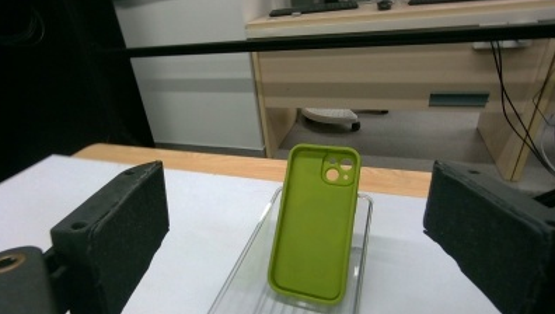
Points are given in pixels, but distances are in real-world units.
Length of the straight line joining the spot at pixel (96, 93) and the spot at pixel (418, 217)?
Approximately 60.4 inches
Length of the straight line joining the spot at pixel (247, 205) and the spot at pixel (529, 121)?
Approximately 53.1 inches
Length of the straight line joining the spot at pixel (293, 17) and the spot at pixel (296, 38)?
Approximately 16.5 inches
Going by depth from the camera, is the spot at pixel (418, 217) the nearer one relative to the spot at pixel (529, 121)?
Yep
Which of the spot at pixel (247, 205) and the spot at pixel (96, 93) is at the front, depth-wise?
The spot at pixel (247, 205)
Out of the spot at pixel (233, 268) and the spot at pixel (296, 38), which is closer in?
The spot at pixel (233, 268)
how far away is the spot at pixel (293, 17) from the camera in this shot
Approximately 56.2 inches
